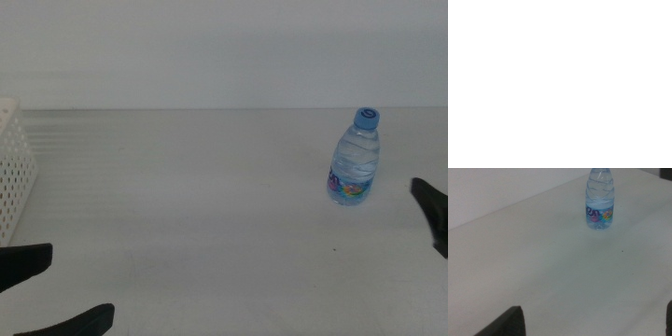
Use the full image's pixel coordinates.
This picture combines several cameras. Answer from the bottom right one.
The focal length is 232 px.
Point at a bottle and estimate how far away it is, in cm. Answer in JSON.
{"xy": [600, 200], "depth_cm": 50.2}
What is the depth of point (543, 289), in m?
0.438
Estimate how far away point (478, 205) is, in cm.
58.0
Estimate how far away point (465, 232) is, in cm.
58.3
